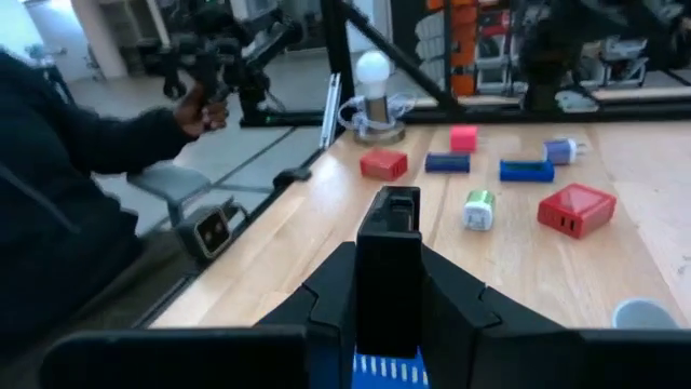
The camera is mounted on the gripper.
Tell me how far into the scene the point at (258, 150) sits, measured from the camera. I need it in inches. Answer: 123.7 inches
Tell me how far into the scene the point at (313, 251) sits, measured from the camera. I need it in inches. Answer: 15.0 inches
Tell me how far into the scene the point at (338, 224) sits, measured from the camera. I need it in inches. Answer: 16.6 inches
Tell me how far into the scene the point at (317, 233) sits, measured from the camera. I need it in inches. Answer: 16.1 inches
